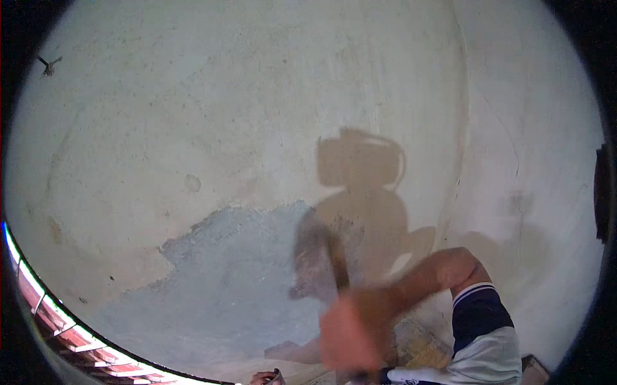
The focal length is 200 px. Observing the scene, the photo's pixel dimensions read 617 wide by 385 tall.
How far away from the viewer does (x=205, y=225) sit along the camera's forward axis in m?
0.175

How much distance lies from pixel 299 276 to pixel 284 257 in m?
0.056

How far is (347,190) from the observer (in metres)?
0.253

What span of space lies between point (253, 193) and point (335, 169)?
3.83 inches

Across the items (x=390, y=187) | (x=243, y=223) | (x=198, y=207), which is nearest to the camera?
(x=198, y=207)

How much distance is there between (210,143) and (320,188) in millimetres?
132

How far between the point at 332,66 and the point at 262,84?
0.076 meters

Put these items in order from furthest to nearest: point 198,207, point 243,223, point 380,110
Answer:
1. point 380,110
2. point 243,223
3. point 198,207

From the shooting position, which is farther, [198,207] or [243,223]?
[243,223]

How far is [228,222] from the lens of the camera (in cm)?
18.7

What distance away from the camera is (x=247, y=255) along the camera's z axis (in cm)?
21.7

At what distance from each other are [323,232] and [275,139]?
14.5cm

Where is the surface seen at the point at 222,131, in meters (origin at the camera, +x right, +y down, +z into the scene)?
(-0.072, -0.052, 0.149)

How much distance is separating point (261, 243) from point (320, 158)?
11.7 centimetres

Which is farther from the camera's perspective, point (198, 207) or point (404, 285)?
point (404, 285)

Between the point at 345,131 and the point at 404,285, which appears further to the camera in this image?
the point at 404,285

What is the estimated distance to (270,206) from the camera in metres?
0.205

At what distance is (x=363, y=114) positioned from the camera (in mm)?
213

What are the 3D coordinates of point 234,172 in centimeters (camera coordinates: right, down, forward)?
(-6.7, -1.9, 16.9)

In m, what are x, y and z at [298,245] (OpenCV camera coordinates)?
(-0.013, 0.067, 0.251)

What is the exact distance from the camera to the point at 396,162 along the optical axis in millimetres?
283

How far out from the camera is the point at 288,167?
19.6cm

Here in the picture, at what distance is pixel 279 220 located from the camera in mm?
219
